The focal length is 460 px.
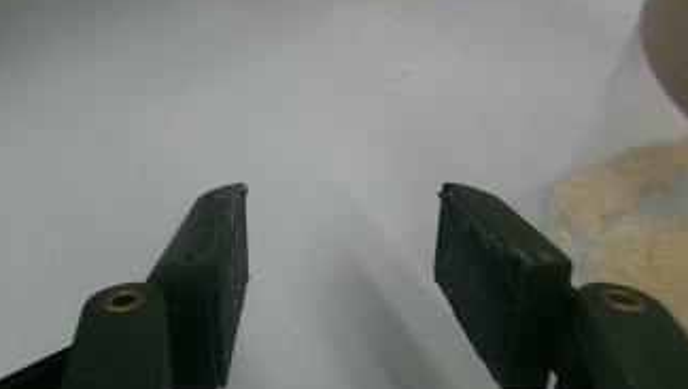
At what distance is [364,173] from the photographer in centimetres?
17.4

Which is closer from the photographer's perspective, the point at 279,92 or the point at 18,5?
the point at 279,92

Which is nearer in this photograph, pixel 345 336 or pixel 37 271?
pixel 345 336

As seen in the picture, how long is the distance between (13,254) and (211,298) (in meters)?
0.148

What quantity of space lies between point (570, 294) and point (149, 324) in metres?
0.061

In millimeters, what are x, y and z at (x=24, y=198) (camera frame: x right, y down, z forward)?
(-136, 2, 185)

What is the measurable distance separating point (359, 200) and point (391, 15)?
105mm

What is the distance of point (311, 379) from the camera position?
0.135 m

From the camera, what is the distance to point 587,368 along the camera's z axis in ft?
0.206

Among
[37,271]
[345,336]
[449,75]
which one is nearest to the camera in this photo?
[345,336]

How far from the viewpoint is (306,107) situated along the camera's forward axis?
196 mm

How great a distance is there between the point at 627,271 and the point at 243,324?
0.118 meters

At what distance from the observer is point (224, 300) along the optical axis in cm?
7.5

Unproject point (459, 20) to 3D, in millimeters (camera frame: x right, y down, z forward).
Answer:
(52, -79, 215)

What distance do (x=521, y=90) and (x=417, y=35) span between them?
54 millimetres

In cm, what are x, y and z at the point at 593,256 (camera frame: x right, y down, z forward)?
(7.6, 1.9, 14.8)

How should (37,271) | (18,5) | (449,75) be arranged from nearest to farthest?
(37,271) → (449,75) → (18,5)

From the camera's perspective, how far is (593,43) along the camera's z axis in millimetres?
198

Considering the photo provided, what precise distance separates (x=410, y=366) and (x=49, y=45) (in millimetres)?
250

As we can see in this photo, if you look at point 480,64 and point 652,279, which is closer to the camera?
point 652,279

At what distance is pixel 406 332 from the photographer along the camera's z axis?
0.460ft

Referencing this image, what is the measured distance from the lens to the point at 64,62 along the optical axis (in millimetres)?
232

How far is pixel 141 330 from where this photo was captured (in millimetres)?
59
